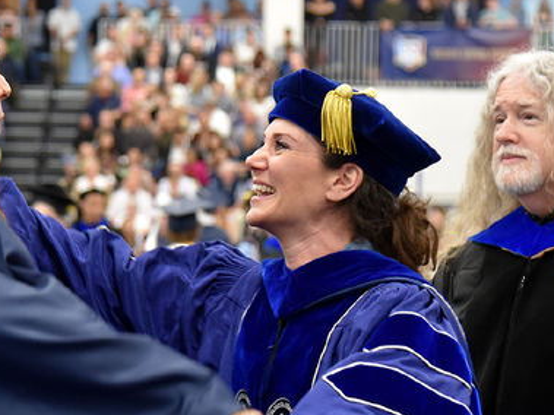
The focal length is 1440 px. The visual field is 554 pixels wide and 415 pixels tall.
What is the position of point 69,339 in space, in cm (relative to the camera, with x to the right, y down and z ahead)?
(-33, 21, 229)

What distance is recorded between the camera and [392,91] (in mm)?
22265

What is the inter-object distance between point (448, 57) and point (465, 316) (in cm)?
1822

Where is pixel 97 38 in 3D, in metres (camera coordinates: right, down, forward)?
(-3.14, -2.95, 25.03)

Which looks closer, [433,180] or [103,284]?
[103,284]

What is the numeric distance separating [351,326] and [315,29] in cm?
2052

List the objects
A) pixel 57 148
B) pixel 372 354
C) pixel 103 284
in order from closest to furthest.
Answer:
pixel 372 354
pixel 103 284
pixel 57 148

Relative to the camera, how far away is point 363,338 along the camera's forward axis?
9.68 ft

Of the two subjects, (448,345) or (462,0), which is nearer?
(448,345)

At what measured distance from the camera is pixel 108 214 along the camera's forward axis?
16.1 metres

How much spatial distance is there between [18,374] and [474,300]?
214 centimetres

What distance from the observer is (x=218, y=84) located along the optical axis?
20.3m

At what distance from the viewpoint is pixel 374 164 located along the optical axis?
10.8 ft

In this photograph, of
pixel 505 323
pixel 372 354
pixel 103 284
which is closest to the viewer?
pixel 372 354

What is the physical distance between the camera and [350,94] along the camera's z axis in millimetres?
3274

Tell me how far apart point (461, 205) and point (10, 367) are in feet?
8.97

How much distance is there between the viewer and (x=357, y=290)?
312 centimetres

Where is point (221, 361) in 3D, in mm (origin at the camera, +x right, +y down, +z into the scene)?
(-126, 350, 3278)

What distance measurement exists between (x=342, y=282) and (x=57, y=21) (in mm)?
22580

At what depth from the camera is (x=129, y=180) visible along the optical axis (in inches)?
648

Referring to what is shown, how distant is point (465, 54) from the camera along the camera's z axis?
22088mm

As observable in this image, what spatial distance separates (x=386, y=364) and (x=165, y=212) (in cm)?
762
